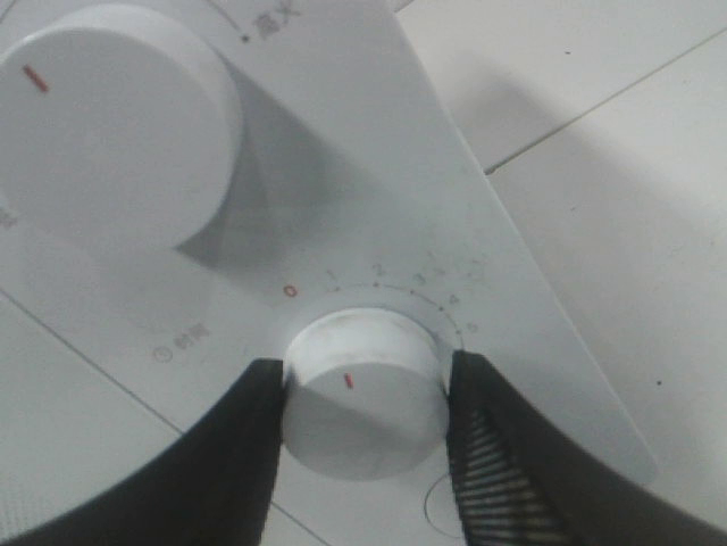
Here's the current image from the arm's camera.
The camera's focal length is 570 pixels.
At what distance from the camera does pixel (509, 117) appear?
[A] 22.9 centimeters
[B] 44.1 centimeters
B
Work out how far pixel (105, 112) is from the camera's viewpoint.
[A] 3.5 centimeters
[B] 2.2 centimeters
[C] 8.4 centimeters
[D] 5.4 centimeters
C
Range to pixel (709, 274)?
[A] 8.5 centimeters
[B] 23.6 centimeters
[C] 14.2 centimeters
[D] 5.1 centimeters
B
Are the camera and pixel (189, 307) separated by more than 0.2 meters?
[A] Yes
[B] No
B
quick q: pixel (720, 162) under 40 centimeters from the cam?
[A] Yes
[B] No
A
